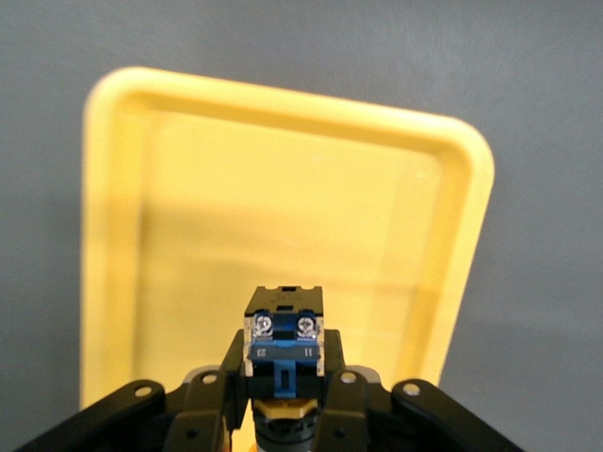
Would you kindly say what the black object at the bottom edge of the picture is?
Part of a gripper.
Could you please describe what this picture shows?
The picture looks down on a yellow tray with rounded corners on a grey surface, with a black gripper holding a small black and blue part with two screws in front of it.
Quick sanity check: the spot at [324, 379] more than 6 cm out from the camera? (yes/no)
yes
The tray @ [123, 235] vs the point @ [285, 331], which is nearer the lens?
point @ [285, 331]
If you measured straight from the point @ [285, 331] to the tray @ [123, 235] with a ruler, what would you get (centimetres)? Leave out the unit.
18.9
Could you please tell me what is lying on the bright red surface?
The surface is actually grey.
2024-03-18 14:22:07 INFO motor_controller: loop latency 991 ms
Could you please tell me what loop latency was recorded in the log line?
991 ms
